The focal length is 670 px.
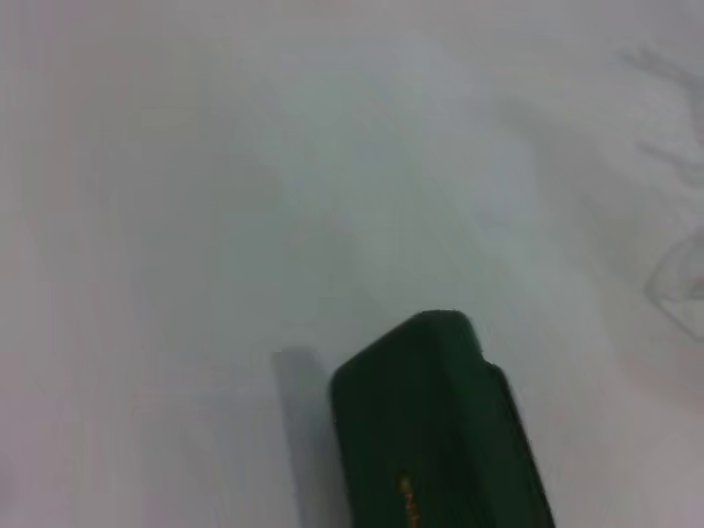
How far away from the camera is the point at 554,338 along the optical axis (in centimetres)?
31.7

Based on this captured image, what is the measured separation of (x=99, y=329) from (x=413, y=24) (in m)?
0.25

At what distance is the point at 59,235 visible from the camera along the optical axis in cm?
25.7

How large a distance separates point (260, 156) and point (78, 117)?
7.7 centimetres

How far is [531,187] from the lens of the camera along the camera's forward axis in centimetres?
36.0

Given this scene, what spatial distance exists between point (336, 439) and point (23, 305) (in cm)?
12.4

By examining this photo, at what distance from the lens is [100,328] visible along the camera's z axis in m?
0.24

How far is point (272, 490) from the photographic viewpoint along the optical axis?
23.9 centimetres

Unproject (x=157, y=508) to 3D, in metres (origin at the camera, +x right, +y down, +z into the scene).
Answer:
(-0.062, 0.080, 0.224)

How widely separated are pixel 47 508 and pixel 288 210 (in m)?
0.15

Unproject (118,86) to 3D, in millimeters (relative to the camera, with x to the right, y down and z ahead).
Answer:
(-100, -80, 297)

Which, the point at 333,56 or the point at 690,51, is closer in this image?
the point at 333,56

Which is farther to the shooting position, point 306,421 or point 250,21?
point 250,21

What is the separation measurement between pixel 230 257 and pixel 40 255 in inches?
2.79

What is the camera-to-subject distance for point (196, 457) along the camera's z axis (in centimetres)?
23.6

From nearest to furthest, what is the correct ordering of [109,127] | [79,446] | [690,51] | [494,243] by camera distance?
[79,446]
[109,127]
[494,243]
[690,51]

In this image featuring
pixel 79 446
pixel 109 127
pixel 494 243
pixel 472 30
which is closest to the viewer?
pixel 79 446

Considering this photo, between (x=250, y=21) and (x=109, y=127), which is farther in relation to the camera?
(x=250, y=21)

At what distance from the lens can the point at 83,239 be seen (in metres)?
0.26

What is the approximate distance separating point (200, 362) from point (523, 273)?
0.17m

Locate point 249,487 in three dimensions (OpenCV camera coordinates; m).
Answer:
(-0.034, 0.078, 0.237)

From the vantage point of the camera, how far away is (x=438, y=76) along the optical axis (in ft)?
1.23

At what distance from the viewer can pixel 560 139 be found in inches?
15.24
